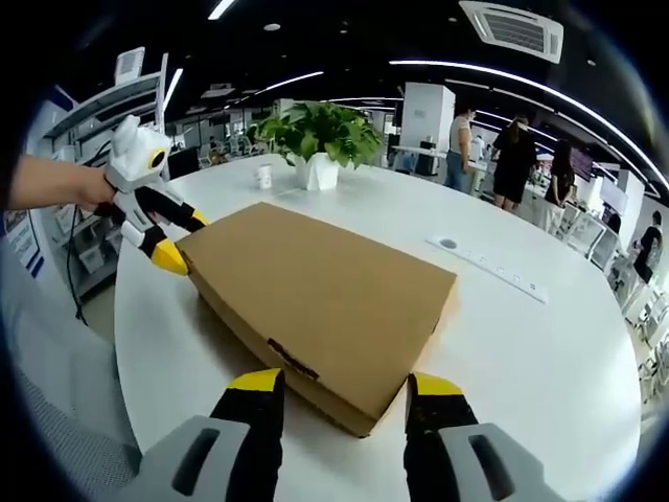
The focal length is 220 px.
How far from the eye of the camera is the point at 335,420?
0.539 ft

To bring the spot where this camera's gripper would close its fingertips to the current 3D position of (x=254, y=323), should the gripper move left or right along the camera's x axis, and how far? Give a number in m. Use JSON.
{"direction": "left", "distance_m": 0.067}

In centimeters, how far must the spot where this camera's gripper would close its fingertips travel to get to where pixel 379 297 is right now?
4.6

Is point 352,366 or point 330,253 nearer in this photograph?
point 352,366

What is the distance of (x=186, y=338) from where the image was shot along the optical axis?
0.218 metres

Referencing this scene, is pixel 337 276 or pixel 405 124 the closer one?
pixel 337 276

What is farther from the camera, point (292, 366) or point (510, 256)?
point (510, 256)

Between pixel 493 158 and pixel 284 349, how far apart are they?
3.061m

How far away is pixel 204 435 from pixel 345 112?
0.714 metres

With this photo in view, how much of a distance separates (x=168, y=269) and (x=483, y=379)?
0.364m

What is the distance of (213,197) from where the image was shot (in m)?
0.663

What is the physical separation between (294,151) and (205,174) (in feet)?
2.875

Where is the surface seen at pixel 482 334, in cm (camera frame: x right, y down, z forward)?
(18.9, 8.8, 24.5)

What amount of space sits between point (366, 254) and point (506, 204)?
281.8 centimetres

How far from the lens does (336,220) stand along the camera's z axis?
49.8 cm

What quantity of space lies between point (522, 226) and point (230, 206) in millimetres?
1008

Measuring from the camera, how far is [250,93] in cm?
459.2

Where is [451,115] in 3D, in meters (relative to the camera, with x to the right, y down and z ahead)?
(2.906, -4.108, 4.319)

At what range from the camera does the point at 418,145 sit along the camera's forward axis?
469.7cm

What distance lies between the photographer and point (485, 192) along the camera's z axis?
95.33 inches

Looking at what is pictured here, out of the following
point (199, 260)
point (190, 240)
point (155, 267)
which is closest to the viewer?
point (199, 260)

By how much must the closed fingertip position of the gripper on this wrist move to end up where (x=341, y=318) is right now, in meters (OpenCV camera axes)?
(-0.012, -0.024, 0.009)

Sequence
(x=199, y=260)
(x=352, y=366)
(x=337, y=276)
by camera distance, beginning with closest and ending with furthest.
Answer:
(x=352, y=366)
(x=337, y=276)
(x=199, y=260)

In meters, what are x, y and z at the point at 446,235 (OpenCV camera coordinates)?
(0.244, -0.078, 0.471)

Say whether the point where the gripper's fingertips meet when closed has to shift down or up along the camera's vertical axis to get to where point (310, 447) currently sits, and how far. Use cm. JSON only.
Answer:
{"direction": "down", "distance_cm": 9.6}

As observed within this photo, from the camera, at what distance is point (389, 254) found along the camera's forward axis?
19.4cm

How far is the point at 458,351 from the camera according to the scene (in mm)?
225
